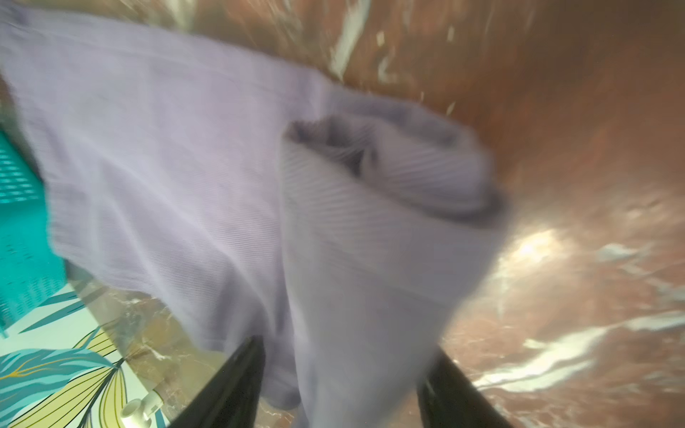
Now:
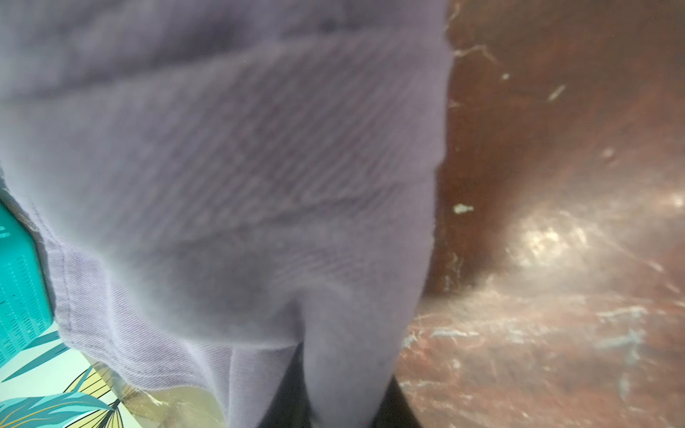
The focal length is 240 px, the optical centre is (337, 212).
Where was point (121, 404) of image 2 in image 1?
[125, 363]
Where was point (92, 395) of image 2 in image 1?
[99, 353]
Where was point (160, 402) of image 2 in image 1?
[163, 357]
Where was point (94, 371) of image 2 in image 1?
[102, 332]
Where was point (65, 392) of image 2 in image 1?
[75, 347]
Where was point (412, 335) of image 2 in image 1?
hidden
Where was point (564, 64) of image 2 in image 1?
[455, 88]
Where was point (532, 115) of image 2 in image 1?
[439, 119]
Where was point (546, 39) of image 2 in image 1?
[445, 71]
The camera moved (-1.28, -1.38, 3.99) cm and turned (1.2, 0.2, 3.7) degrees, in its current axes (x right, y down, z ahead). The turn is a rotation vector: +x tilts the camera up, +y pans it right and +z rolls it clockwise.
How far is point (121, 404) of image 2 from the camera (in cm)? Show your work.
Same point in image 1: (125, 363)
Lens distortion: small, but non-square pixels can throw off triangulation
Depth ~ 52.7 cm
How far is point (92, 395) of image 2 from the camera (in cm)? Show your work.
Same point in image 1: (99, 353)
Lens distortion: small, but non-square pixels can throw off triangulation
Depth ~ 50.6 cm
